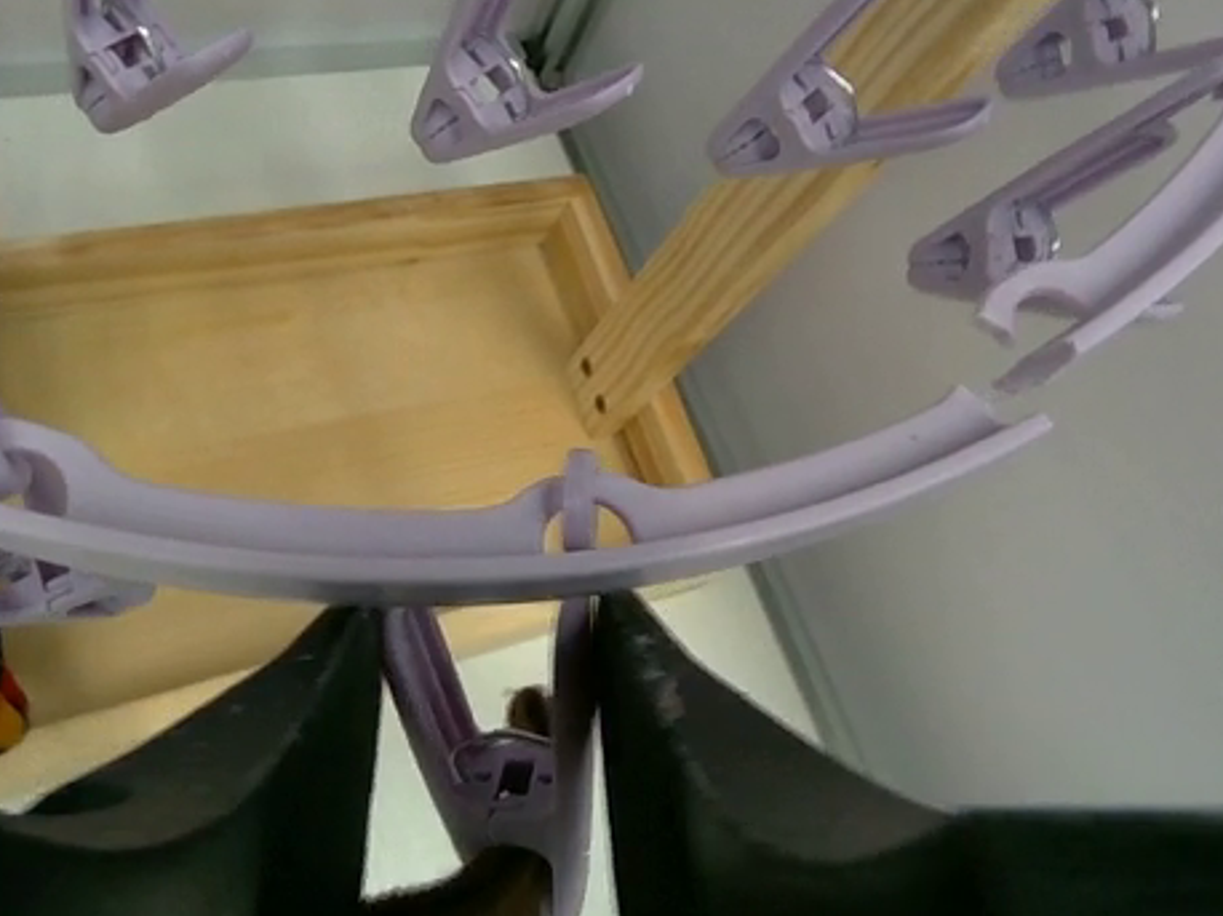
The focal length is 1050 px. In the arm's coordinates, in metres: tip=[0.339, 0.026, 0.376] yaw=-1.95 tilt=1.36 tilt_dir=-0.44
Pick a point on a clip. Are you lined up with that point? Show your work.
Clip: at (132, 68)
Going straight down, the gripper lands at: (489, 591)
Error right in the picture ~ -0.063 m
Error up in the picture ~ 0.091 m
Picture right, in the arm's axes = (cos(yaw), sin(yaw)) = (cos(-1.95), sin(-1.95)) = (-0.370, -0.929)
Picture up, in the arm's axes = (-sin(yaw), cos(yaw)) = (0.929, -0.370)
Move = error right * picture right + error up * picture up = -0.063 * (-0.370, -0.929) + 0.091 * (0.929, -0.370) = (0.108, 0.025) m
New position = tip + move = (0.339, 0.026) + (0.108, 0.025) = (0.447, 0.051) m
Length of the move = sqrt(0.108**2 + 0.025**2) = 0.111 m
Lined up (within 0.02 m)? 0.111 >= 0.02, so no
